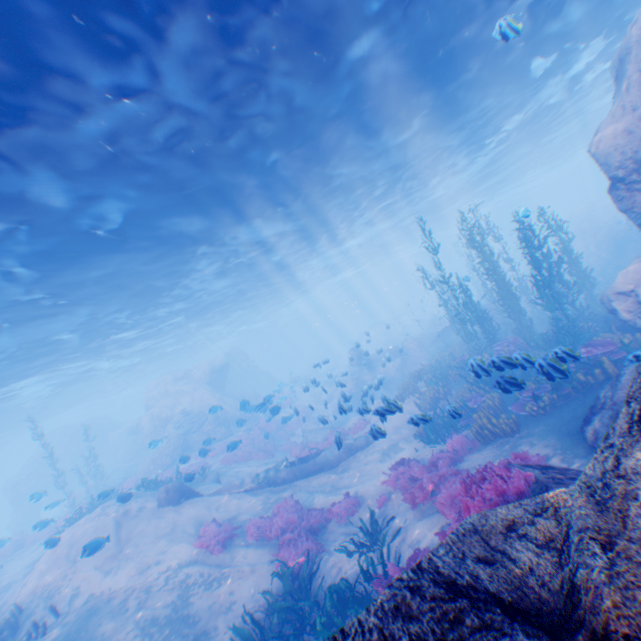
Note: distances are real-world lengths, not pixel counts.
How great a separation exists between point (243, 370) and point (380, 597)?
41.3 metres

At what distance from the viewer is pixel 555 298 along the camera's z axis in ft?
42.6

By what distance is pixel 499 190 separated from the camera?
148 ft

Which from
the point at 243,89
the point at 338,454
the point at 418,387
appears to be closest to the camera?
the point at 243,89

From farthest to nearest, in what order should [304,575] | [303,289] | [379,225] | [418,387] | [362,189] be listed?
[303,289]
[379,225]
[362,189]
[418,387]
[304,575]

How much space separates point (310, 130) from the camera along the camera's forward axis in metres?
12.1

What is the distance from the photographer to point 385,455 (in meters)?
13.5

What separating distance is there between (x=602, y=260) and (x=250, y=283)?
92.2 feet

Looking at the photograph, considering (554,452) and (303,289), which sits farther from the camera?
(303,289)

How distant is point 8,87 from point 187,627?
13126 mm

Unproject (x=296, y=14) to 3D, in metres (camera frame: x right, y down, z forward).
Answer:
(-0.56, -7.31, 7.65)

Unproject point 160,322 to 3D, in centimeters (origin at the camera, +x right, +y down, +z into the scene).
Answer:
(-1341, 13, 2691)

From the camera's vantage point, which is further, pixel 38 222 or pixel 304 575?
pixel 38 222

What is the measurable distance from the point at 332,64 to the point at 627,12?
16.5m

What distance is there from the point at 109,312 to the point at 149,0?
17685 millimetres

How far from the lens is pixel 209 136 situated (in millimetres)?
10000

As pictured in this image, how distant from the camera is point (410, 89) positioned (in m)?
12.6

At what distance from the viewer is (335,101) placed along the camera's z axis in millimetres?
11219

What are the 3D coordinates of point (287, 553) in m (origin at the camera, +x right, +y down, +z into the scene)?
(-0.95, 6.82, 9.39)

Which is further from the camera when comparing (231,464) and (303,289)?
(303,289)

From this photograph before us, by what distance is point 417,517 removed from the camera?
8586 millimetres

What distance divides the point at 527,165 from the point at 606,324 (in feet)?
110

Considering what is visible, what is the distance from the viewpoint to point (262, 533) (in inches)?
427
